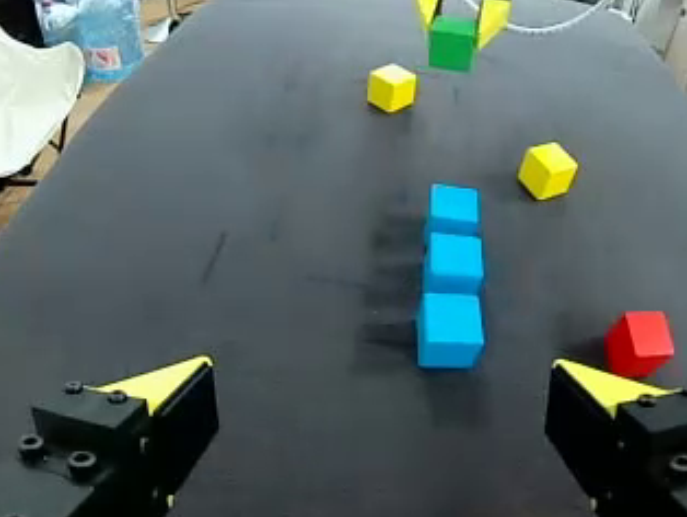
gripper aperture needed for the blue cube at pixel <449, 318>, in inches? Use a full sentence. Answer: The width across the blue cube at pixel <449, 318> works out to 1.3 inches.
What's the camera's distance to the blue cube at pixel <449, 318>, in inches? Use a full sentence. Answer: The blue cube at pixel <449, 318> appears at a camera distance of 9.1 inches.
